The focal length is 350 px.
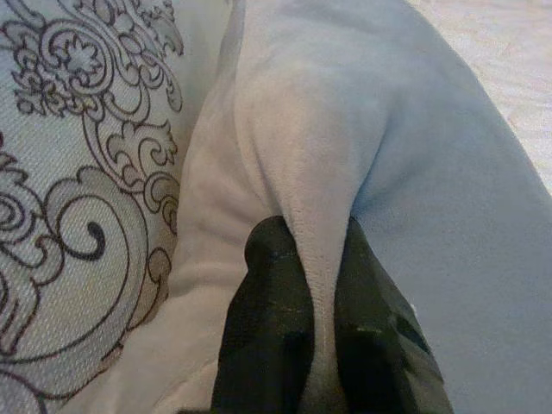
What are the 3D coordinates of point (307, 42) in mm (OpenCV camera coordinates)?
(11, -65, 137)

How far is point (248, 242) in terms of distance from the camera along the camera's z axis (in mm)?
77

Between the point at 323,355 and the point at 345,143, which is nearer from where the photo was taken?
the point at 323,355

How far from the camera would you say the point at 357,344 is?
5.9cm

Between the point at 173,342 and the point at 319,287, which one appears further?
the point at 173,342

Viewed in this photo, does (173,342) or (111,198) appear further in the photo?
(111,198)

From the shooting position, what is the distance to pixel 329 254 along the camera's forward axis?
2.69 inches

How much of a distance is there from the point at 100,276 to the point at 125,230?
0.02 m

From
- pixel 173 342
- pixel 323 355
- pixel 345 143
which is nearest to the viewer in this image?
pixel 323 355

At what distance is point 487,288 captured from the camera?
0.351 feet

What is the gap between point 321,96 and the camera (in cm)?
9.6

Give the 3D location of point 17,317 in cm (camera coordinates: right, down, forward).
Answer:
(-8.5, 3.5, 11.5)

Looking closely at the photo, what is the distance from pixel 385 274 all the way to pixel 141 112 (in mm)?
155

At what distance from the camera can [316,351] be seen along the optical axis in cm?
6.4

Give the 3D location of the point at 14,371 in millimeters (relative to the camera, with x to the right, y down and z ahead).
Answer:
(-84, 51, 113)

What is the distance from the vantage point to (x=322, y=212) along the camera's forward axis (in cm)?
7.3

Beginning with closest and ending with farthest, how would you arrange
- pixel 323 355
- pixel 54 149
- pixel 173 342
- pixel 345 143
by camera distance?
pixel 323 355 < pixel 345 143 < pixel 173 342 < pixel 54 149

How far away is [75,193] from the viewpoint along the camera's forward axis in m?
0.14

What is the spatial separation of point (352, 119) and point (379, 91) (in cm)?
2.6

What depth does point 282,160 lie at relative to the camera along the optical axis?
82mm

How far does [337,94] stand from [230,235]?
0.06 m

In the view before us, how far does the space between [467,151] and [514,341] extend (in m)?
0.07

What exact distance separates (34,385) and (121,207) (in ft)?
0.23
